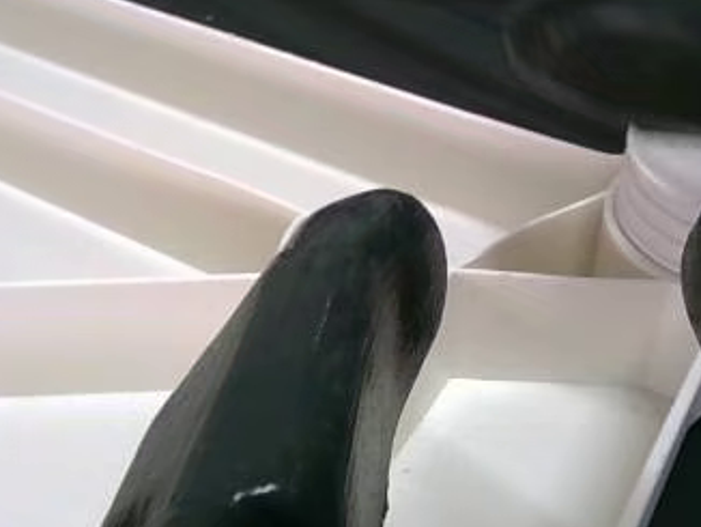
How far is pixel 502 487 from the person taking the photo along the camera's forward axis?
16.9 centimetres

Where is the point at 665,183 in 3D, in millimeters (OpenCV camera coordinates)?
(55, -14, 147)

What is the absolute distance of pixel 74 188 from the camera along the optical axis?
0.25m

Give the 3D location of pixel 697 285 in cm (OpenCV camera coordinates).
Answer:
(3.9, 0.3, 9.4)

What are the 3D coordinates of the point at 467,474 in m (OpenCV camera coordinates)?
(0.023, 0.041, 0.173)

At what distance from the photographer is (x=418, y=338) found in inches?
3.81

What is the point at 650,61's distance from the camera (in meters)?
0.11

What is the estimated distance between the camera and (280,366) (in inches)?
2.61

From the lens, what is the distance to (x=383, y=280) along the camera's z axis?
0.08 metres

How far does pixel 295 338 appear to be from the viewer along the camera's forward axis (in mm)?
69

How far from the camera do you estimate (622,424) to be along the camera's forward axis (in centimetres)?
17.5

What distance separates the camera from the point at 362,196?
9.7cm
